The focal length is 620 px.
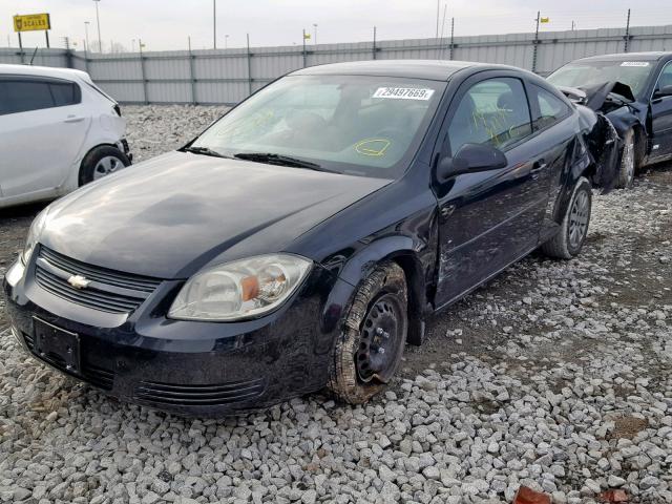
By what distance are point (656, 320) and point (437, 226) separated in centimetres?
193

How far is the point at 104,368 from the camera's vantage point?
2.43m

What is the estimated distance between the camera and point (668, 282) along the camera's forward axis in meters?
4.79

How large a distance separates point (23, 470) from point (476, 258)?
2.52 meters

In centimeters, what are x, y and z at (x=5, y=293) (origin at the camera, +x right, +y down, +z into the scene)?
(-152, 19, 285)

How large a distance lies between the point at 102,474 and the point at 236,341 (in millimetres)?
798

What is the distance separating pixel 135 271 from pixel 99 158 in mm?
4938

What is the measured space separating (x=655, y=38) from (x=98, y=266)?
1885 centimetres

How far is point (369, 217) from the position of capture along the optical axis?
9.20ft

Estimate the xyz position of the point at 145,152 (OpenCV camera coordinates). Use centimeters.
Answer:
(-351, -183, 1137)

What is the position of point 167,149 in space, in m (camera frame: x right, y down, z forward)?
(-3.22, -1.96, 11.78)

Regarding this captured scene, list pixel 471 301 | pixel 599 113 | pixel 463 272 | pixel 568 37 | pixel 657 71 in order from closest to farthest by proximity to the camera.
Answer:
pixel 463 272
pixel 471 301
pixel 599 113
pixel 657 71
pixel 568 37

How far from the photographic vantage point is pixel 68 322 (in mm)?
2463

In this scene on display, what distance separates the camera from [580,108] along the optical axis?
525cm

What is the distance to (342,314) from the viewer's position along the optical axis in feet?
8.63

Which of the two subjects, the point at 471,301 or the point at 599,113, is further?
the point at 599,113

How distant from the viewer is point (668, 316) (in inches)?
164

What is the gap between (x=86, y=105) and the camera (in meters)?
6.89

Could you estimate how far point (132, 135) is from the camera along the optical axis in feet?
47.1

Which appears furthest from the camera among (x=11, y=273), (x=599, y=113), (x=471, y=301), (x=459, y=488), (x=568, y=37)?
(x=568, y=37)

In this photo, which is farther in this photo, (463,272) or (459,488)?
(463,272)

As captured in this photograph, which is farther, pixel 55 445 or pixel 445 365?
pixel 445 365

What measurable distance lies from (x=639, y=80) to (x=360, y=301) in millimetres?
7056
